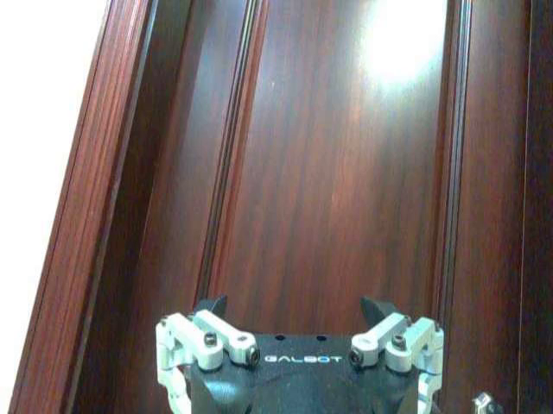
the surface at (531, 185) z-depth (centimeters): 44.9
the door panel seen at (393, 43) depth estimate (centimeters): 51.2
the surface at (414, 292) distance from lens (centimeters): 45.3
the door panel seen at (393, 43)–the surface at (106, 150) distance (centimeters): 49.7
